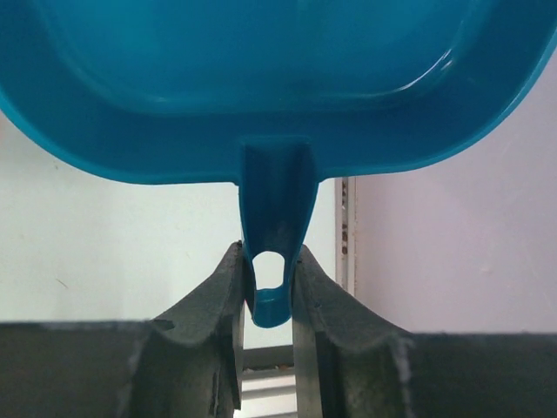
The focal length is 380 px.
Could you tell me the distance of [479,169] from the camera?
284 millimetres

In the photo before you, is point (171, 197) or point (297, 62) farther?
point (171, 197)

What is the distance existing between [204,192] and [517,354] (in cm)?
36.8

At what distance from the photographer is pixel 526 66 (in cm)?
8.7

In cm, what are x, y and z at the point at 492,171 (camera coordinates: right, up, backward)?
(15.6, 2.7, -27.4)

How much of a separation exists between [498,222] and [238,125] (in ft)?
0.792

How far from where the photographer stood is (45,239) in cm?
34.5

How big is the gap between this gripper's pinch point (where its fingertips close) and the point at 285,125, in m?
0.062

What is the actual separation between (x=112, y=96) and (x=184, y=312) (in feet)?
0.186

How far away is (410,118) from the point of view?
103 mm

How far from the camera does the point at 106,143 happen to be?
0.286 feet

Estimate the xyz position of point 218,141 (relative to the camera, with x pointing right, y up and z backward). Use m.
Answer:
(-0.016, 0.017, -0.097)

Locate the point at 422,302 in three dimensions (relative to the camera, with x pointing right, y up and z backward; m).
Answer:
(0.134, -0.087, -0.350)

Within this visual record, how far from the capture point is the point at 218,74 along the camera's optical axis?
0.099 meters

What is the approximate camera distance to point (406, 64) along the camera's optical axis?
0.103 m

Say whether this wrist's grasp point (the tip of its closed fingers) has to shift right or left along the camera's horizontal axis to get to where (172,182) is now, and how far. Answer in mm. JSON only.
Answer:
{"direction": "left", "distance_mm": 22}

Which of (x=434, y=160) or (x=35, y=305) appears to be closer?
(x=434, y=160)

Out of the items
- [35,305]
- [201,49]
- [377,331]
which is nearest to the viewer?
[377,331]

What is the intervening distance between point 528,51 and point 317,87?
1.98 inches

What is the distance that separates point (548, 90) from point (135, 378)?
28.3cm

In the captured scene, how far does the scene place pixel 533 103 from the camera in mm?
242

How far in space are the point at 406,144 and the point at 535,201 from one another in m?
0.197

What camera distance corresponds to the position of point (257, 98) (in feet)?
0.338

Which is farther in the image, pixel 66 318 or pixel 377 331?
pixel 66 318

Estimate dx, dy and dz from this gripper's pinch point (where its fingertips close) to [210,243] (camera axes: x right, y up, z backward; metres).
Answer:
(-0.068, -0.019, -0.239)

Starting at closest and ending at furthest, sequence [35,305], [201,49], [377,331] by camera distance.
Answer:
[377,331] → [201,49] → [35,305]

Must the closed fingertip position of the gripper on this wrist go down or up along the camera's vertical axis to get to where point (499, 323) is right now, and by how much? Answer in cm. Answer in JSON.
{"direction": "down", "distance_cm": 6.6}
